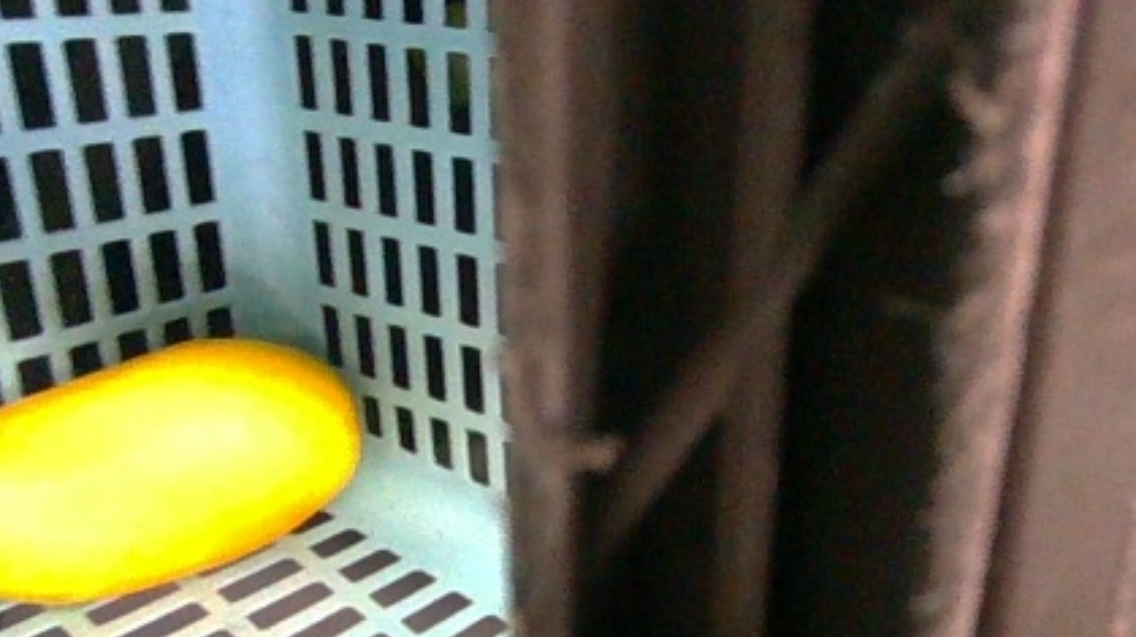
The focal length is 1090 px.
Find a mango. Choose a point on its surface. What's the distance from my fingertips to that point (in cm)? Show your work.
Where the fingertips would meet: pixel (798, 614), depth: about 10.2 cm
Mango: pixel (120, 467), depth: about 26.9 cm
Forward = object depth - fingertip depth = 26.9 - 10.2 = 16.7 cm
Right of the fingertips: about -15.5 cm
Down from the fingertips: about -0.1 cm
Distance = sqrt(forward^2 + right^2 + down^2) = sqrt(16.7^2 + (-15.5)^2 + (-0.1)^2) = 22.8 cm
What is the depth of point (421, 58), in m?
0.279
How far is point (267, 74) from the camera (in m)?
0.306
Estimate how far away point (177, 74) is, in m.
0.295
